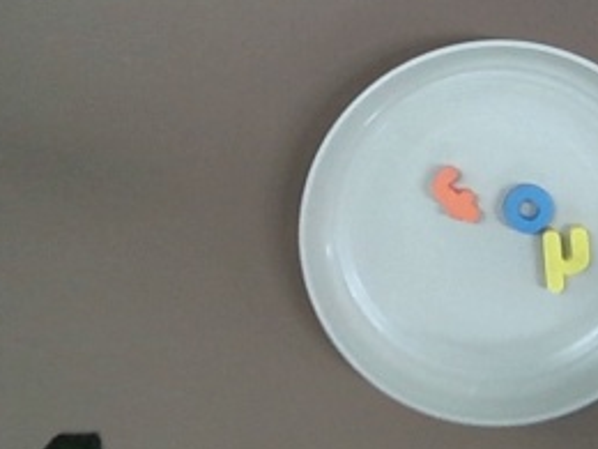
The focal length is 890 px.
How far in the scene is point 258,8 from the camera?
0.451 metres

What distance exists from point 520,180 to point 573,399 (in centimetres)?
11.8

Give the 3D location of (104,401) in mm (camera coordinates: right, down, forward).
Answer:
(-104, 96, 521)

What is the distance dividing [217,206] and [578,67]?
0.657 ft

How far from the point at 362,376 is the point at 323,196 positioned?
107mm

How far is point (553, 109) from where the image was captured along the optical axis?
17.00 inches

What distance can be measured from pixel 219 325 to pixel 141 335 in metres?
0.043

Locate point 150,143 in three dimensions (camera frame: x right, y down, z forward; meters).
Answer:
(-0.076, -0.043, 0.479)

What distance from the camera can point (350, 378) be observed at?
1.624ft

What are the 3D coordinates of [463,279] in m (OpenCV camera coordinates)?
(0.087, 0.029, 0.466)

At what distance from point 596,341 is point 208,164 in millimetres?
223

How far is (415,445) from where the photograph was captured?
49.9 cm

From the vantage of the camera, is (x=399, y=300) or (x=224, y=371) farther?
(x=224, y=371)

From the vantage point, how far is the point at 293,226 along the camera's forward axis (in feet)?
1.569

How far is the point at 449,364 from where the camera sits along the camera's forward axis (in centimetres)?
47.6

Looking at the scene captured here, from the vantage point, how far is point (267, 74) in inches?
18.09

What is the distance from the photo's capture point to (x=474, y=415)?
470mm

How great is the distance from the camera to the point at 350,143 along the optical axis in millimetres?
445

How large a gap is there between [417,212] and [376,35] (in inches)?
3.68
